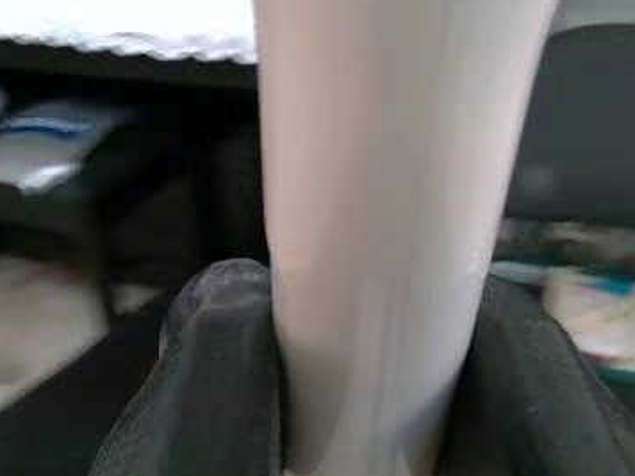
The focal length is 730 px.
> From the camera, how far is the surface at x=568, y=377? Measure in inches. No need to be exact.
3in
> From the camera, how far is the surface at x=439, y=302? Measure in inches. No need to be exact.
3in
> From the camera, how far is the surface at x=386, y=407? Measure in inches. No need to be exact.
3in
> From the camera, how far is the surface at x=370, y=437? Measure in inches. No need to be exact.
3in
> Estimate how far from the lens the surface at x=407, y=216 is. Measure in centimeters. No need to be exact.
6cm
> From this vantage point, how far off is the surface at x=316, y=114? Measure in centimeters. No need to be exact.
6cm
